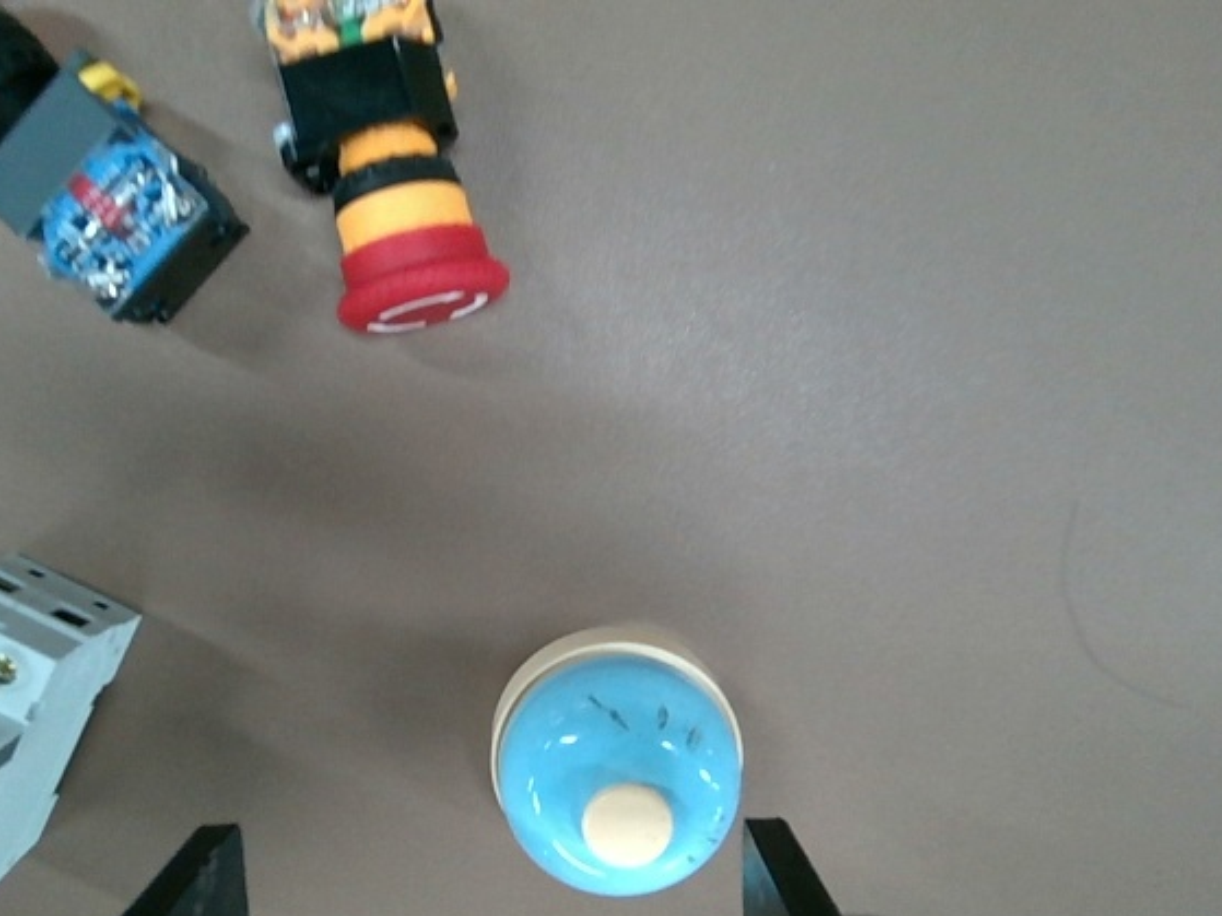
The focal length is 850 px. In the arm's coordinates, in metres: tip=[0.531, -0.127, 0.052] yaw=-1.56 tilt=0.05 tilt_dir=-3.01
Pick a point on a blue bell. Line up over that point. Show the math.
Blue bell: at (619, 761)
Spot straight below the gripper: (500, 760)
Error right in the picture: about 0.027 m
Error up in the picture: about 0.004 m
Picture right, in the arm's axes = (cos(yaw), sin(yaw)) = (cos(-1.56), sin(-1.56)) = (0.011, -1.000)
Picture up, in the arm's axes = (-sin(yaw), cos(yaw)) = (1.000, 0.011)
Move = error right * picture right + error up * picture up = 0.027 * (0.011, -1.000) + 0.004 * (1.000, 0.011) = (0.004, -0.027) m
New position = tip + move = (0.531, -0.127) + (0.004, -0.027) = (0.535, -0.154) m
Distance to move = sqrt(0.004^2 + (-0.027)^2) = 0.027 m
Lined up to begin with (within 0.02 m)? 0.027 >= 0.02, so no
